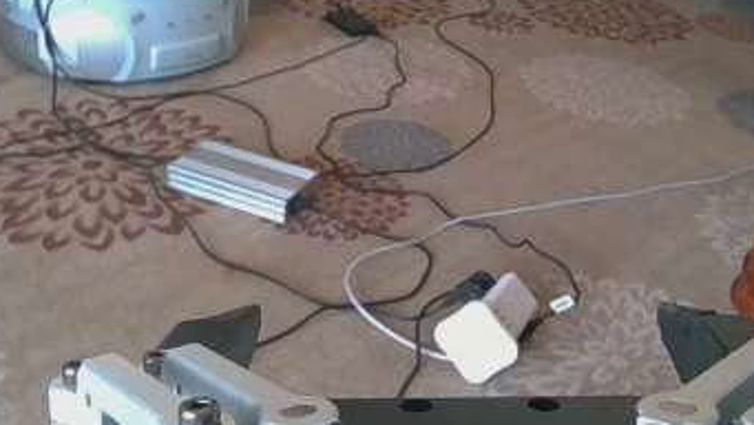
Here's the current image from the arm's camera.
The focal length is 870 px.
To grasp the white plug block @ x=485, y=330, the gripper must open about 10.5 centimeters.
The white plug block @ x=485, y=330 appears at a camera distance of 122.4 centimeters.
